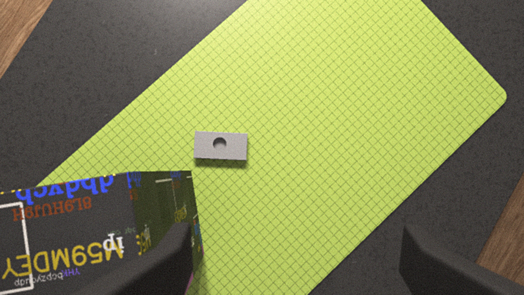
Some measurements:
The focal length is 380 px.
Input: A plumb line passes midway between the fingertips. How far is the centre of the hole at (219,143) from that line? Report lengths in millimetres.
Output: 73
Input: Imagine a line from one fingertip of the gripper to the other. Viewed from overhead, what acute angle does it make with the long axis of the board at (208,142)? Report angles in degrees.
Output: 2
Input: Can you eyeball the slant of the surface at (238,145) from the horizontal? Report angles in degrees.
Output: 0
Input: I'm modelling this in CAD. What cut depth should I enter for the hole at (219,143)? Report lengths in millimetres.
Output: 6
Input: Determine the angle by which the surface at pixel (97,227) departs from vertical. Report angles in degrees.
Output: 90
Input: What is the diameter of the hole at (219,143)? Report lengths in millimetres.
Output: 16
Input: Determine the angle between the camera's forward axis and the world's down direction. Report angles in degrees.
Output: 4
